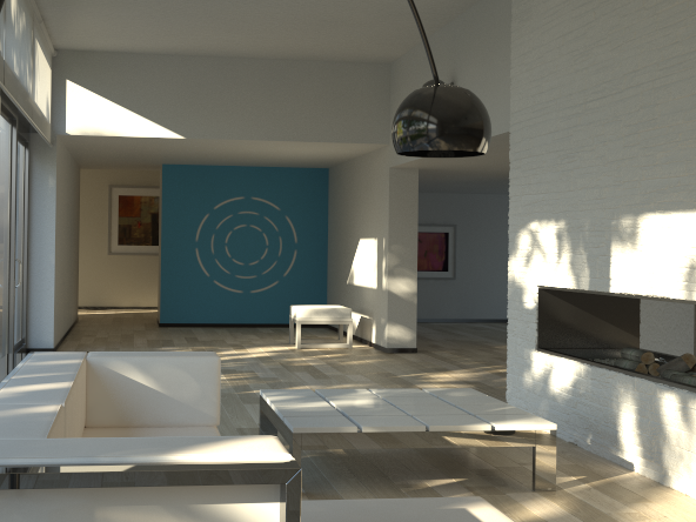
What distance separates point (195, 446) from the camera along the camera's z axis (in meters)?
2.31

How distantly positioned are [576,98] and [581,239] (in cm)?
81

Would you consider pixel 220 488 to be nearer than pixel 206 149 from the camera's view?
Yes

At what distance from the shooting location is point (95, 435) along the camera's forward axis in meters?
3.93

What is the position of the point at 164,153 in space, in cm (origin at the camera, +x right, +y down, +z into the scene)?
(-219, -128, 1230)

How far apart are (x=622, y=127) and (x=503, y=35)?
7.91ft

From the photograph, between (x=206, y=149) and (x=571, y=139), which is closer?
(x=571, y=139)

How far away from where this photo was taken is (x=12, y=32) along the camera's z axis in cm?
690

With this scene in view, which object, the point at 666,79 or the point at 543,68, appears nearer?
the point at 666,79

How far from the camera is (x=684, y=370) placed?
17.8 ft

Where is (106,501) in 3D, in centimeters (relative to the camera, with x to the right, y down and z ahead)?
(-50, 50, 216)

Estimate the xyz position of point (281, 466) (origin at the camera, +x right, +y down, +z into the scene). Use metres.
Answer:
(-0.14, 0.43, 2.17)

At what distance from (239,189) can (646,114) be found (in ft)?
30.7

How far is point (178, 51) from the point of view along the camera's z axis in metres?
10.3

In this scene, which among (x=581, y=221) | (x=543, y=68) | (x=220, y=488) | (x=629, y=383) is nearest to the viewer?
(x=220, y=488)

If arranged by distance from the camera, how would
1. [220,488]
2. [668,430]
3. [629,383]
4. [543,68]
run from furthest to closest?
[543,68] > [629,383] > [668,430] > [220,488]

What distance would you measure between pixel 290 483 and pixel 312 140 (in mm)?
8847

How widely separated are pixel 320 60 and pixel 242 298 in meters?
4.37

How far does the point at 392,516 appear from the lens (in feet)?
9.35

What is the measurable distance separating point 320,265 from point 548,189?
8118 mm

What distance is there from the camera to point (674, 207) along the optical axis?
4954 millimetres

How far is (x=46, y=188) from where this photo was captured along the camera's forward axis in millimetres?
10283

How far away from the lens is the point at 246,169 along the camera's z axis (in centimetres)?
1413
